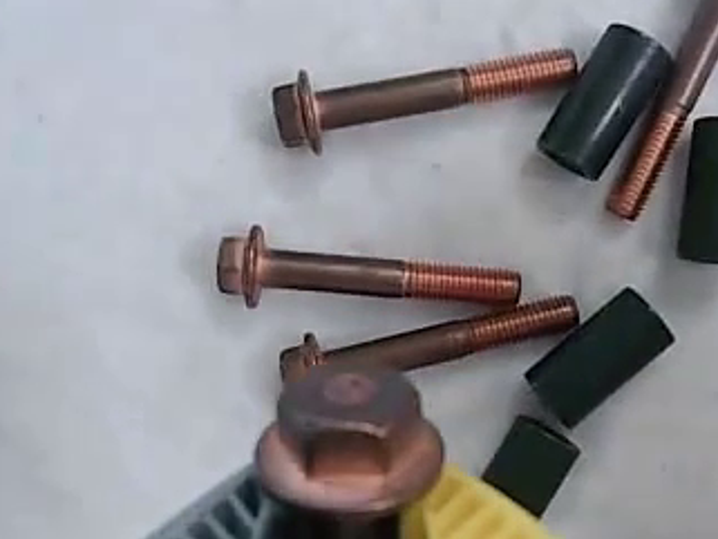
Of the two, the bolt seen at (343, 457) and the point at (200, 206), which is closest to the camera? Answer in JSON.
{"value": "bolt seen at (343, 457)"}
Which is at less depth: the point at (267, 473) or the copper bolts seen at (372, 273)? Answer in JSON.
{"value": "point at (267, 473)"}
Find the depth of the point at (575, 68). (in mm) Answer in JSON.
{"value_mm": 252}
